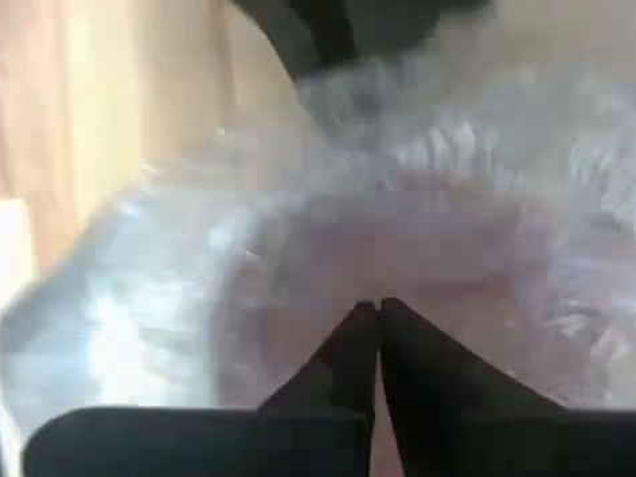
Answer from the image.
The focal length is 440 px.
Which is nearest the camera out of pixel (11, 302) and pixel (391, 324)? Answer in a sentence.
The closer one is pixel (391, 324).

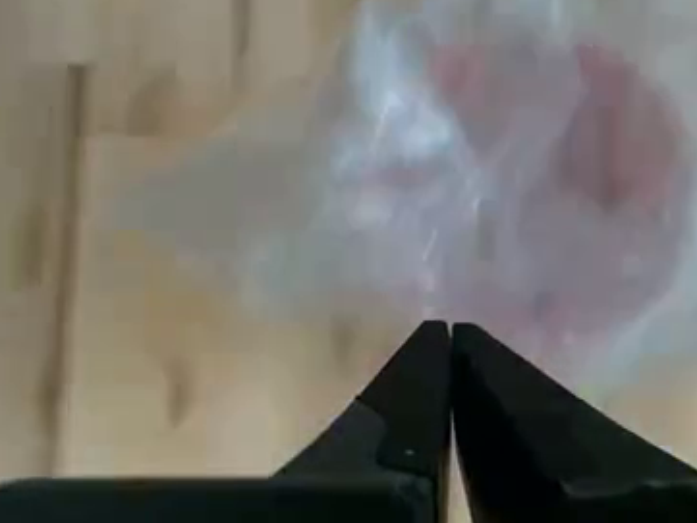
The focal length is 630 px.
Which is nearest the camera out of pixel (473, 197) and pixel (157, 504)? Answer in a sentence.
The closer one is pixel (157, 504).

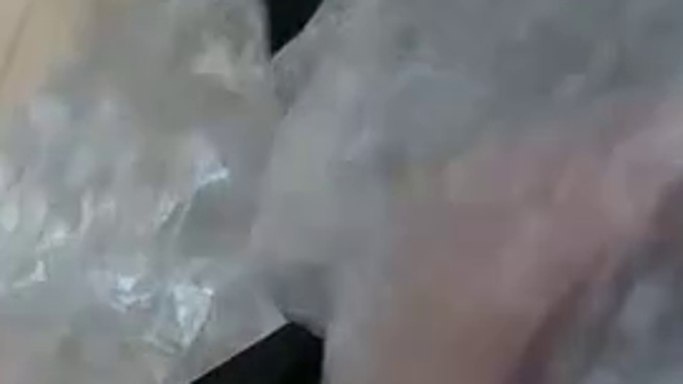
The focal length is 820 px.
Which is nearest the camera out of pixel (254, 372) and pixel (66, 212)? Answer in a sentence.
The closer one is pixel (254, 372).

